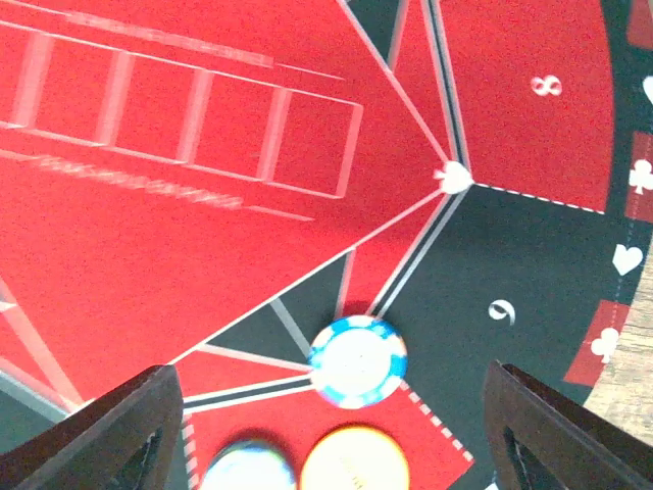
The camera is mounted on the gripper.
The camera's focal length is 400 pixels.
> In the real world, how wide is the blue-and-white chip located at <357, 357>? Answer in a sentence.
The span of the blue-and-white chip located at <357, 357> from edge to edge is 4.4 cm.
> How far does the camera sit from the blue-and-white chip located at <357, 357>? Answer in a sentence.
Looking through the camera, the blue-and-white chip located at <357, 357> is about 17.7 cm away.
